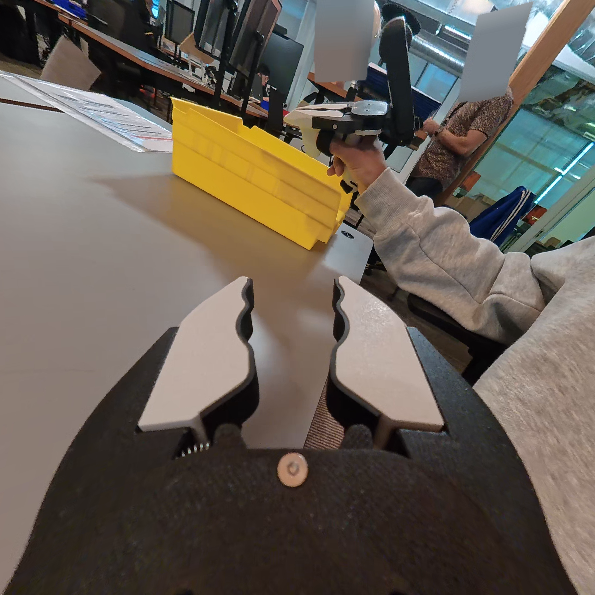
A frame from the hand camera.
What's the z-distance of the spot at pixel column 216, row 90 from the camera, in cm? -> 99.5
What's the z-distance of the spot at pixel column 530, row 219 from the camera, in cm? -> 366.1
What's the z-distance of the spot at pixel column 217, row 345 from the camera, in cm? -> 8.4
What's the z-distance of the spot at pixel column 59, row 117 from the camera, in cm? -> 40.9
